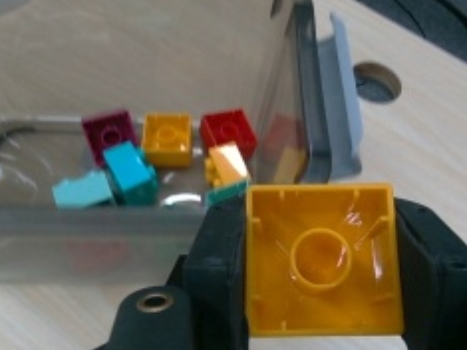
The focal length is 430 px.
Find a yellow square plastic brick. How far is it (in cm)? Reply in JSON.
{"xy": [322, 259], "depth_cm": 8.7}
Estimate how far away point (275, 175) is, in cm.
24.7
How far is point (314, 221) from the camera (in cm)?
9.1
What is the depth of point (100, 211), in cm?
15.5
